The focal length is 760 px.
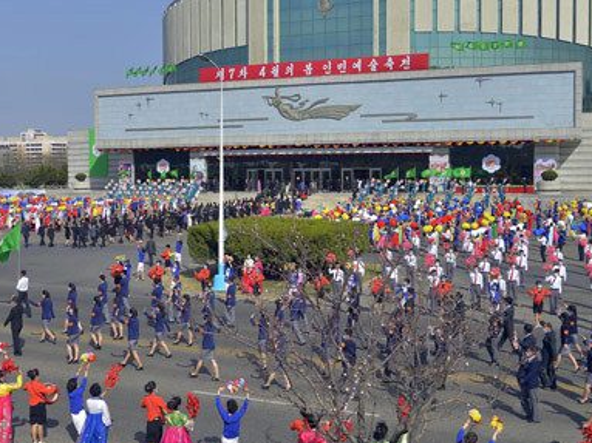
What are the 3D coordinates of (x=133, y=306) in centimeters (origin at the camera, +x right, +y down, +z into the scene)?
(-486, 256, 2307)

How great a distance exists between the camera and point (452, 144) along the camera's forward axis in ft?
187

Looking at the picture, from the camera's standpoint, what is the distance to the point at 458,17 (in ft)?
215

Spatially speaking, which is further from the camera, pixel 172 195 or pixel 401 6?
pixel 401 6

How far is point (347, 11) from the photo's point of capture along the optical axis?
2685 inches

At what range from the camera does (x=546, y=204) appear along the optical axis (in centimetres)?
4918

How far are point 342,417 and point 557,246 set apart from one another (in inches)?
1024

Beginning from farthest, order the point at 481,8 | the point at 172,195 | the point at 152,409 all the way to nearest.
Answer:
the point at 481,8 > the point at 172,195 > the point at 152,409

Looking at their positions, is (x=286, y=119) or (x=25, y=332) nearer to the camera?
(x=25, y=332)

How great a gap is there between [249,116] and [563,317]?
49.4 metres

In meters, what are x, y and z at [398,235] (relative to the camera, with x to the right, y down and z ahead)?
(3.95, 0.54, 29.22)

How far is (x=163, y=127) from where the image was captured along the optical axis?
66601 millimetres

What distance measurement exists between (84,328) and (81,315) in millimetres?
1832

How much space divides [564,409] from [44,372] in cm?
1037

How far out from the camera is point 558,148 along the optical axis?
5610cm

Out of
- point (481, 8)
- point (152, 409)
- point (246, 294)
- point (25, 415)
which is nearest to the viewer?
point (152, 409)

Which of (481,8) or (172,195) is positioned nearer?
(172,195)

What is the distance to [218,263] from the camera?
90.1 feet

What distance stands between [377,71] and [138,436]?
163 feet

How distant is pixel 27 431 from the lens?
12.6 metres

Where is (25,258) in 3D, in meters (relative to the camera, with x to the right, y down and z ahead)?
(-12.03, 1.66, 34.55)

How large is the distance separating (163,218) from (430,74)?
25848 mm

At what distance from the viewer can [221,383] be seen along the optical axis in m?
15.0
